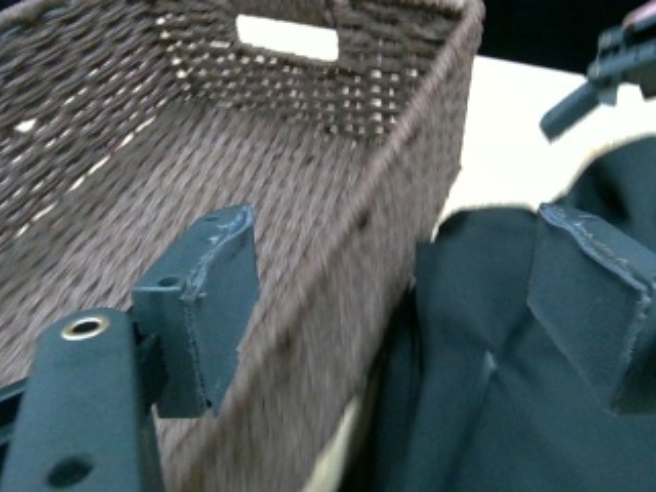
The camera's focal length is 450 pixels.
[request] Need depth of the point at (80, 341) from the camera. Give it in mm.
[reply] 70
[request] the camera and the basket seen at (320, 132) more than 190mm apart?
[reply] yep
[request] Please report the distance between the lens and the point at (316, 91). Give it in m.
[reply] 0.342
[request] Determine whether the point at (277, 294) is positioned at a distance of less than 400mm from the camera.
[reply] yep
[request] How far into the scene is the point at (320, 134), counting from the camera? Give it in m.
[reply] 0.364
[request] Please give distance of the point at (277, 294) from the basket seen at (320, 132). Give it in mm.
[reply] 152
